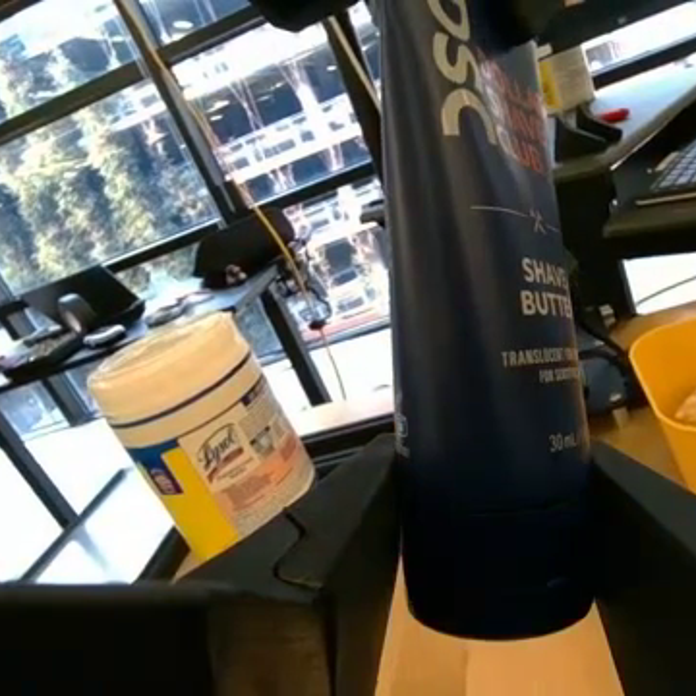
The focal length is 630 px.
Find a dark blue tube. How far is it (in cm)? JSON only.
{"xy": [486, 350], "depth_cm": 8.7}
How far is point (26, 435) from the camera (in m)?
3.771
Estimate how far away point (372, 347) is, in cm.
305.1
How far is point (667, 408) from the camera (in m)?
0.462
